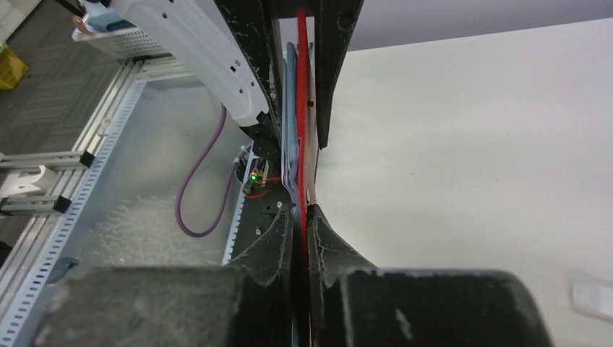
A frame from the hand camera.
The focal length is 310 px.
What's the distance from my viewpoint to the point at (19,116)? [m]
2.371 metres.
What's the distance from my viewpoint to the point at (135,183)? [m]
0.613 metres.
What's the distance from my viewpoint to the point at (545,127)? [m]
0.455 metres.
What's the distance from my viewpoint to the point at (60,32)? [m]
2.962 metres.
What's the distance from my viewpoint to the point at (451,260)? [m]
0.398 metres.
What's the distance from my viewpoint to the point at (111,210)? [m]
0.592 metres.
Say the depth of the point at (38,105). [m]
2.382 metres.
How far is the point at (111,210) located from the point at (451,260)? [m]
0.590 metres.
